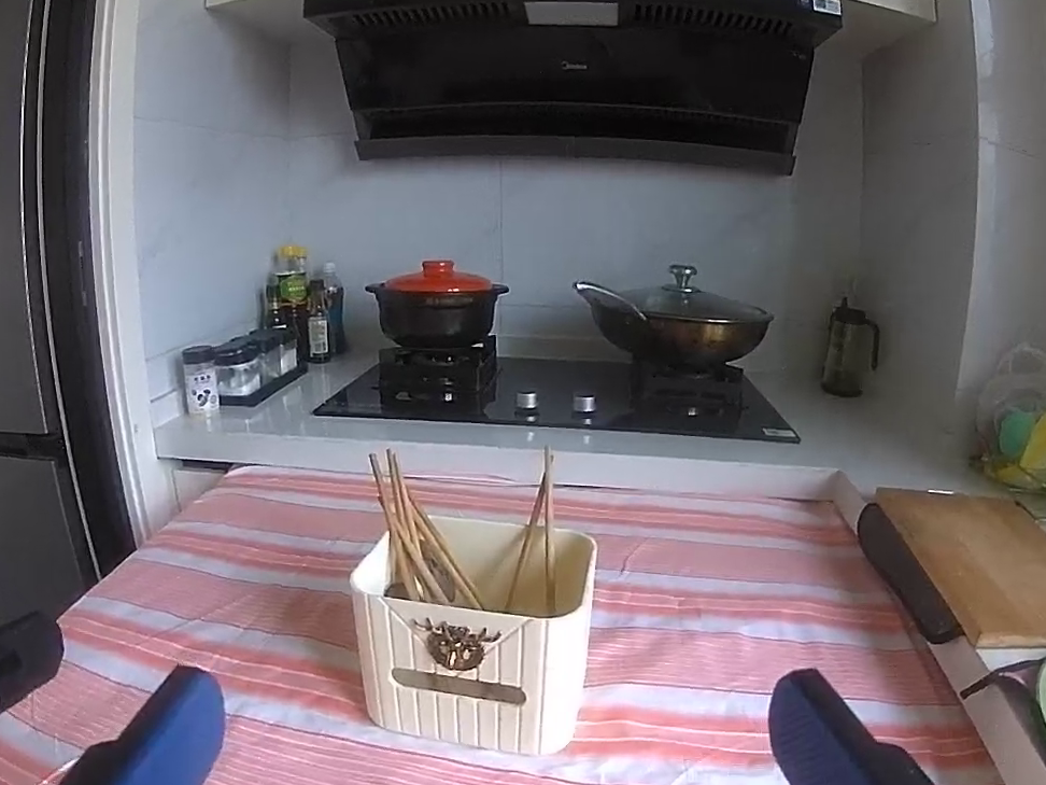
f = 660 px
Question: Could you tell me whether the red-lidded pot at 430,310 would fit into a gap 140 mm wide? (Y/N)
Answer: N

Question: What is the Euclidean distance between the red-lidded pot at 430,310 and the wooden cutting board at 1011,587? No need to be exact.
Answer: approximately 92 cm

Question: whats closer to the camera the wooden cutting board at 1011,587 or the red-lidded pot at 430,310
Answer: the wooden cutting board

